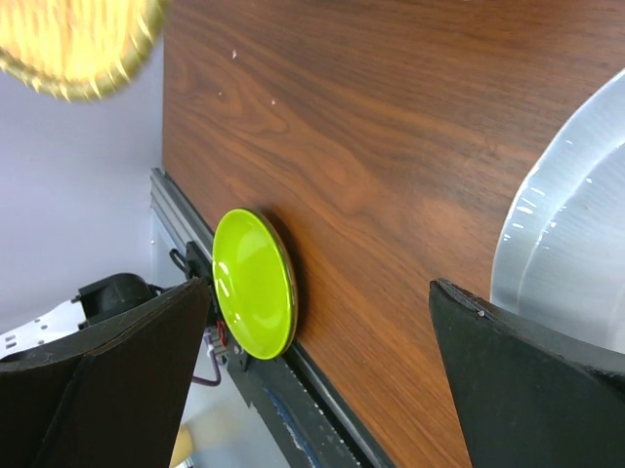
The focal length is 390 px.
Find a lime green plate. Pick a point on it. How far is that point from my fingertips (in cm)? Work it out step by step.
Where the fingertips would meet: pixel (316, 286), depth: about 14.9 cm
Lime green plate: pixel (252, 270), depth: about 40.3 cm
Ahead = object depth - fingertip depth = 40.3 - 14.9 = 25.4 cm
Right of the fingertips: about -7.0 cm
Down from the fingertips: about 1.4 cm
Straight-line distance = sqrt(ahead^2 + right^2 + down^2) = sqrt(25.4^2 + (-7.0)^2 + 1.4^2) = 26.4 cm
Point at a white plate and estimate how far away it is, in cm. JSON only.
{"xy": [559, 267], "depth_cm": 13.3}
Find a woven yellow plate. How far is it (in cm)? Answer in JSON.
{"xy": [72, 49], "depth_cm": 15.0}
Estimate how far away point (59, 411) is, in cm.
6.6
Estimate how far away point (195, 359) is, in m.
0.135
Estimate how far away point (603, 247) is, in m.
0.124
